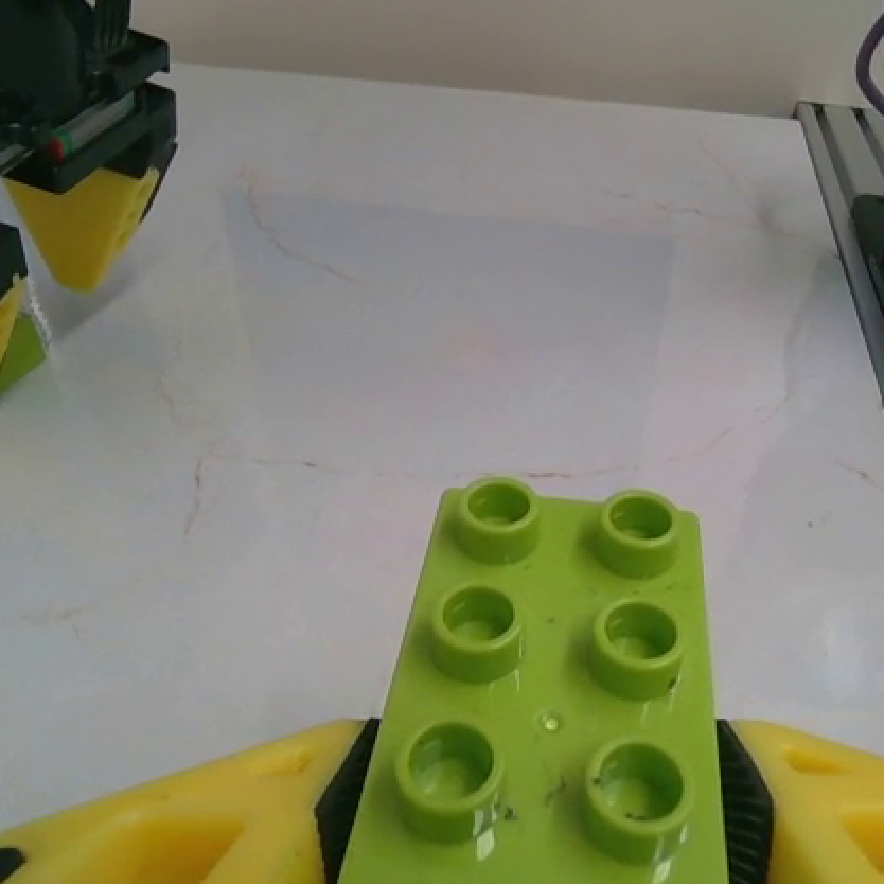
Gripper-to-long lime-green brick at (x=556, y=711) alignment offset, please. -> right 1 millimeter / up 14 millimeters
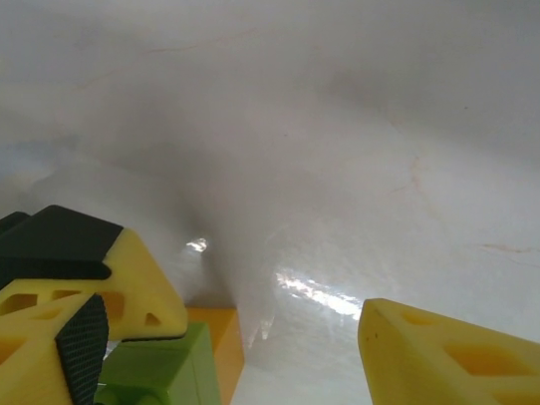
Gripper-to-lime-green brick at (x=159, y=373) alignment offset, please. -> left 23 millimeters / down 43 millimeters
